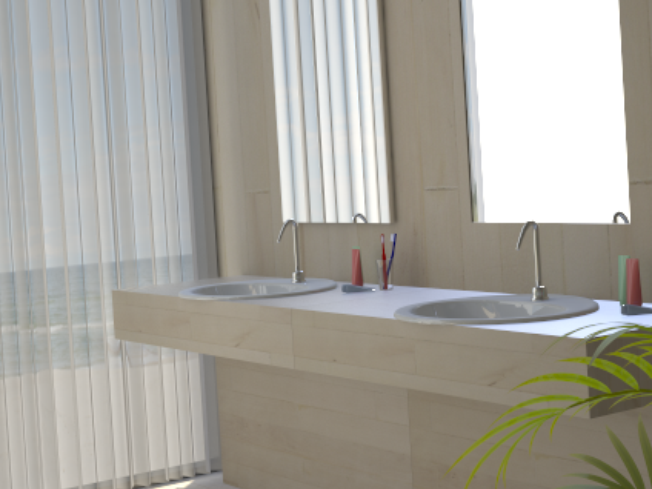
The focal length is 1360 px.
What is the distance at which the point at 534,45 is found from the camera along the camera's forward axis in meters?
3.76

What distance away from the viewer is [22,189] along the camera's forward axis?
15.8 ft

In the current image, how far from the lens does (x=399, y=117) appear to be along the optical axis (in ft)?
14.2

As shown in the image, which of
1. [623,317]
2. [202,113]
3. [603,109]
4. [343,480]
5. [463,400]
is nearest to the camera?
[623,317]

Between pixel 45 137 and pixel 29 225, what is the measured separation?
31cm

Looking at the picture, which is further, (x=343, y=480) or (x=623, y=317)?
(x=343, y=480)

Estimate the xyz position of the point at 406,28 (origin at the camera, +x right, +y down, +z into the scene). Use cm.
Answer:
(25, -68, 424)

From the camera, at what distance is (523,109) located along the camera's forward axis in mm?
3825

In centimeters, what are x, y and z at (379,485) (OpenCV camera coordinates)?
(17, 76, 434)

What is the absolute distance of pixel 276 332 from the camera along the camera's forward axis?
13.2 feet

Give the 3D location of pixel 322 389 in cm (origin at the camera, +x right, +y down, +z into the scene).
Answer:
(-1, 48, 458)

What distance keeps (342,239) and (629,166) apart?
1.38 meters

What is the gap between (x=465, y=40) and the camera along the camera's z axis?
4015 millimetres

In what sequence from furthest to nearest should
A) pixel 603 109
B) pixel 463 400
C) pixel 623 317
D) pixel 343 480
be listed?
pixel 343 480 > pixel 463 400 > pixel 603 109 > pixel 623 317

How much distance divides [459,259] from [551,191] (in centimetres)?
47

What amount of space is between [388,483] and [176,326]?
0.87 m

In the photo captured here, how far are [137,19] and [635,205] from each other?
2.27 metres

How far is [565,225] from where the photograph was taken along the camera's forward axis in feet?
12.2

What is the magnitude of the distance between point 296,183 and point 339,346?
119 centimetres

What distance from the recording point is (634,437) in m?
3.38

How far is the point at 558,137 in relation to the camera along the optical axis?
371 cm

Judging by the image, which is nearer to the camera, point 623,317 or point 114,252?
point 623,317

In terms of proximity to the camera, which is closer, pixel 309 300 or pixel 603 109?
pixel 603 109
